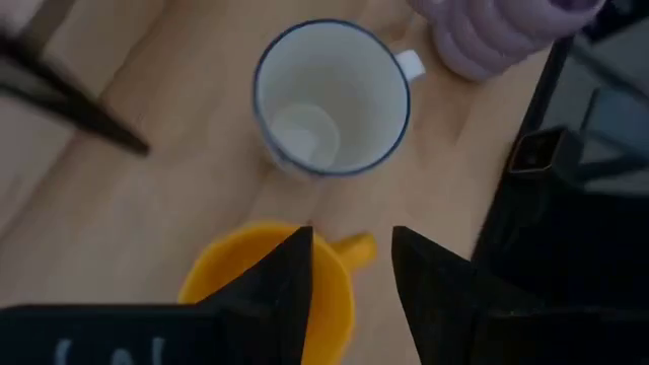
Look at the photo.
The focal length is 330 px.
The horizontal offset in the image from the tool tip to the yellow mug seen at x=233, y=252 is 6.0 centimetres left.
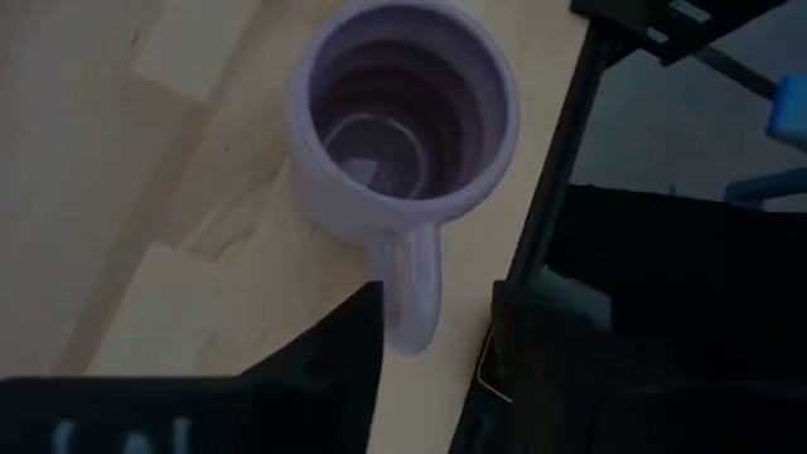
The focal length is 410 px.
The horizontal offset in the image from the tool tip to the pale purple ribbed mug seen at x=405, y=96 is 1.1 centimetres left.
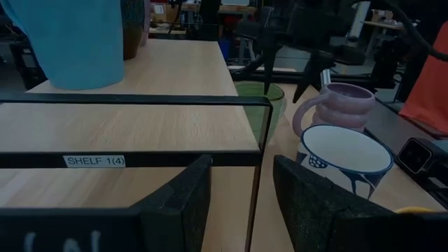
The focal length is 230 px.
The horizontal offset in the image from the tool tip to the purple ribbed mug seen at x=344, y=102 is 17.8 centimetres right.
